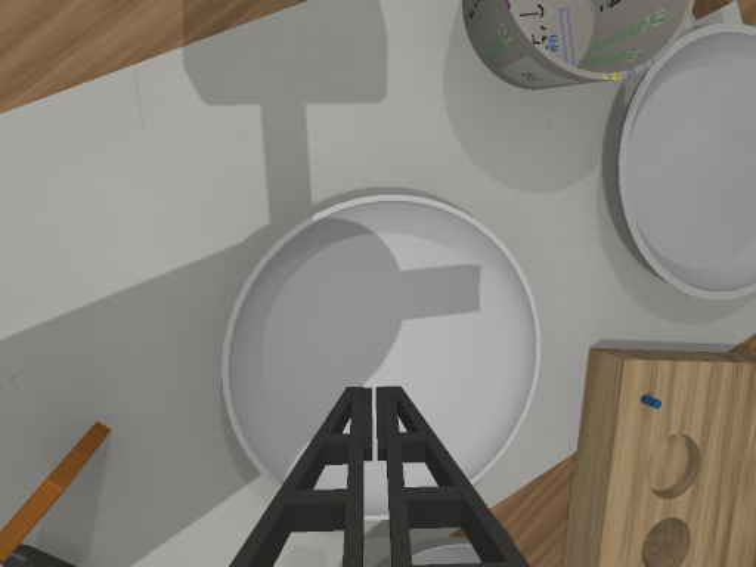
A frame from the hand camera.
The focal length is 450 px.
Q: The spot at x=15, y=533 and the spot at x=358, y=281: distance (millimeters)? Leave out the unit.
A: 156
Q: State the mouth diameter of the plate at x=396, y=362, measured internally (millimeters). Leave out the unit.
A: 150
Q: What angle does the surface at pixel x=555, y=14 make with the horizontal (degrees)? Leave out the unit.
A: 0
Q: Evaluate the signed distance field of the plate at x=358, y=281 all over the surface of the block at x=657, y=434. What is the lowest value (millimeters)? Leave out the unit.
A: 47
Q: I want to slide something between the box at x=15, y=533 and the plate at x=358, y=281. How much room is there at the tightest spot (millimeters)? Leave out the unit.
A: 52
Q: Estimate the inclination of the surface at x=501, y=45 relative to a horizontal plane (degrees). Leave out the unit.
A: 77
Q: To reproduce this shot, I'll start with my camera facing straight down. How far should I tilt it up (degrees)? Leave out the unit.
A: 16
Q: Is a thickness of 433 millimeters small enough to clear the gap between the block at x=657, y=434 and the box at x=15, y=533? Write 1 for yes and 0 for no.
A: 0
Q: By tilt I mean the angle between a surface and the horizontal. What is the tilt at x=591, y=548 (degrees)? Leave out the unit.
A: 90
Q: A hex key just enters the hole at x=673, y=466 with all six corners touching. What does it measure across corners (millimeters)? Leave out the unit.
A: 38
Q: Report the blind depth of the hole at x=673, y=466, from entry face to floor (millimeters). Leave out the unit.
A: 8
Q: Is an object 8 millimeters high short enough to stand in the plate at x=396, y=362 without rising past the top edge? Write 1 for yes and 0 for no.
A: 1
